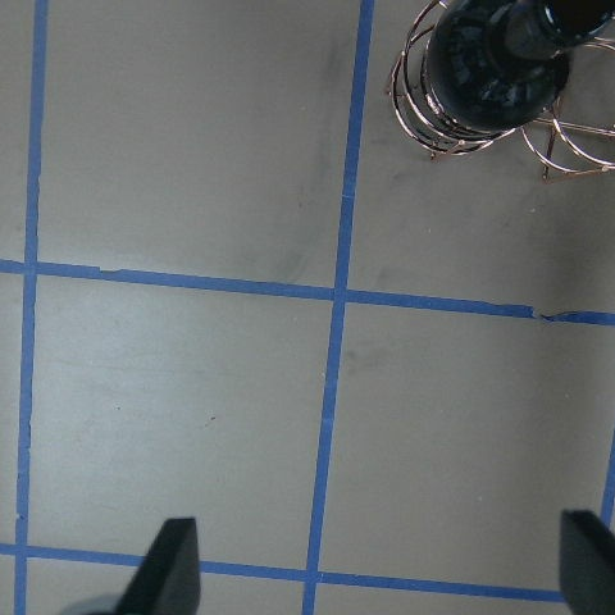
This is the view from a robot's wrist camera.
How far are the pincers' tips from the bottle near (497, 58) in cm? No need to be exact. 21
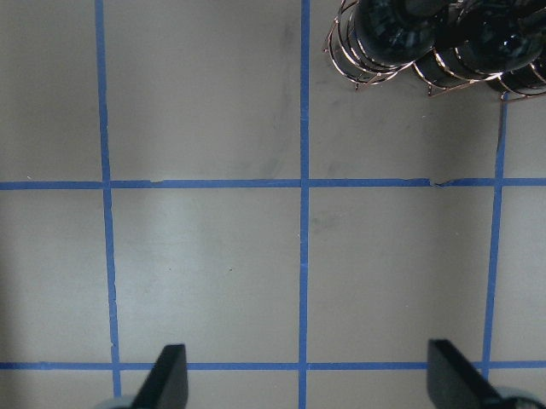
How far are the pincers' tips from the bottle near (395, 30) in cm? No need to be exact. 25
